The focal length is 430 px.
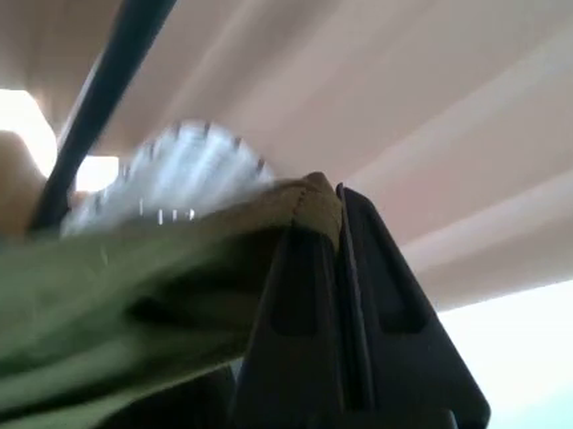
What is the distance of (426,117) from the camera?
0.588m

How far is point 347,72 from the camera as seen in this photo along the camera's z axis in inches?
21.49

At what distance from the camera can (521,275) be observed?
0.693 meters

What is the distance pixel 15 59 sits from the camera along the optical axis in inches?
25.65

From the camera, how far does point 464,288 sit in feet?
2.557

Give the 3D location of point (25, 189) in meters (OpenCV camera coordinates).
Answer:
(-0.429, -0.042, 0.723)

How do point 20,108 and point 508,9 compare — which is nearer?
point 508,9

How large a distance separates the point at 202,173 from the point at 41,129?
1.481 feet

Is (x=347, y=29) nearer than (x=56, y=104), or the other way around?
(x=347, y=29)

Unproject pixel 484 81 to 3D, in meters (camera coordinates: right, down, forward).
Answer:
(0.248, -0.166, 0.530)

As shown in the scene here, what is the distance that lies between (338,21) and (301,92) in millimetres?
114

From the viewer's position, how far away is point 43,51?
0.633 m

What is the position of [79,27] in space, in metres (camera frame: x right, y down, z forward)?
(-0.270, -0.246, 0.573)

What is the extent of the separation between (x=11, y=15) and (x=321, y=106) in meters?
0.431

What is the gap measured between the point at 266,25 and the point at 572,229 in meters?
0.527

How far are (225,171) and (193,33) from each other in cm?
18.9

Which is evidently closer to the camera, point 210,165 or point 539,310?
point 210,165

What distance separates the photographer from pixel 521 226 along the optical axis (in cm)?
67.6

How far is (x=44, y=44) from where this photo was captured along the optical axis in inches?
24.51

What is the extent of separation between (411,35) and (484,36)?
0.081 metres

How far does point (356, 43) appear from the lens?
0.508m
